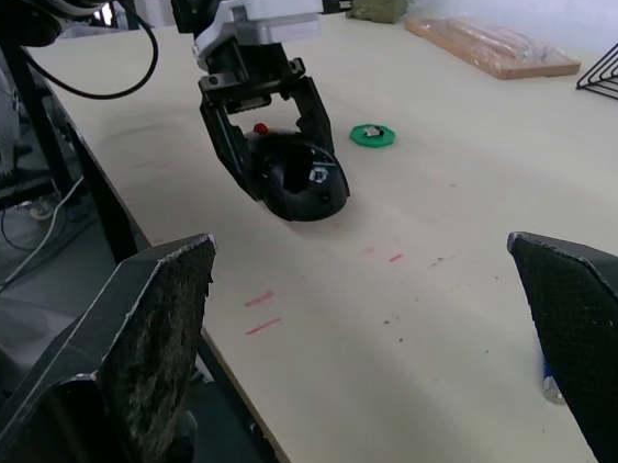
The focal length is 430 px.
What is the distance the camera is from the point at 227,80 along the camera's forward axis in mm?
280

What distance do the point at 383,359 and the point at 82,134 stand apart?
1.283 ft

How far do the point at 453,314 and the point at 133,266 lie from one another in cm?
22.1

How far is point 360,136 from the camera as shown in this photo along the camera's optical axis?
0.437 m

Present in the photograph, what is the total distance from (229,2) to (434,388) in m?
0.241

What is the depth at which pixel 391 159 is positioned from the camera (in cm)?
40.5

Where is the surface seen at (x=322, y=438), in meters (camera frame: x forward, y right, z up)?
(0.198, 0.006, -0.095)

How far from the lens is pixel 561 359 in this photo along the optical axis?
3.18 inches

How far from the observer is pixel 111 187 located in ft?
1.268

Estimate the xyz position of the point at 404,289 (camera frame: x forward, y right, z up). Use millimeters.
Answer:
(273, 61, -36)

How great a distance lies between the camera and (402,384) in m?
0.220

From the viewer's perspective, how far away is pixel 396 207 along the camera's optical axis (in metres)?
0.343

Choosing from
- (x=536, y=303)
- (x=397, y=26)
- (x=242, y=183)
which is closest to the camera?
(x=536, y=303)

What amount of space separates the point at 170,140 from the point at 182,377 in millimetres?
393

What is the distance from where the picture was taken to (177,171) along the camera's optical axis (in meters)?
0.389

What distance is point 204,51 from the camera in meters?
0.285

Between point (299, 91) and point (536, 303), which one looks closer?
point (536, 303)

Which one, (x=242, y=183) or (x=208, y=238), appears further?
(x=242, y=183)

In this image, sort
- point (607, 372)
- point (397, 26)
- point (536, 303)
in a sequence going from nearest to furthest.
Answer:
point (607, 372) → point (536, 303) → point (397, 26)

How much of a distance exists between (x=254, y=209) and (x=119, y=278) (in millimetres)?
273

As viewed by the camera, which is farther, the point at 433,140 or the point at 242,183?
the point at 433,140

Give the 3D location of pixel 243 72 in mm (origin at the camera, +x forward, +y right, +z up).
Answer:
(277, -43, 104)

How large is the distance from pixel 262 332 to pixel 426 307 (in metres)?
0.099
